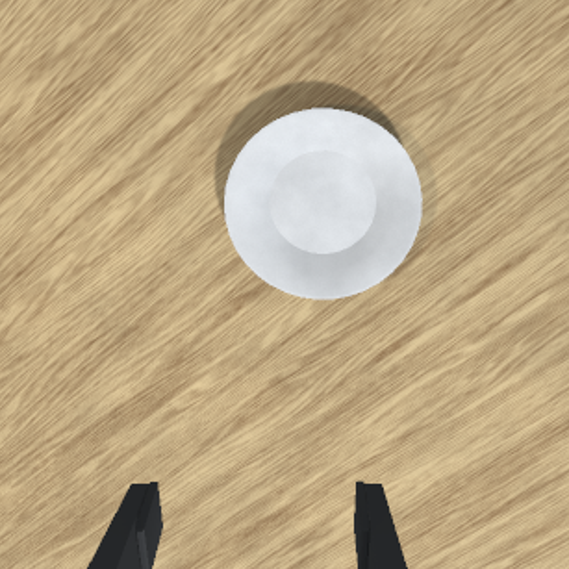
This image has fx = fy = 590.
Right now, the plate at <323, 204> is 30.9 centimeters from the gripper tips.
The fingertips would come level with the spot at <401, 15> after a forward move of 31.7 centimeters.
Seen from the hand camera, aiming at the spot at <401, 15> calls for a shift up.
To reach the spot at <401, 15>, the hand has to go right.
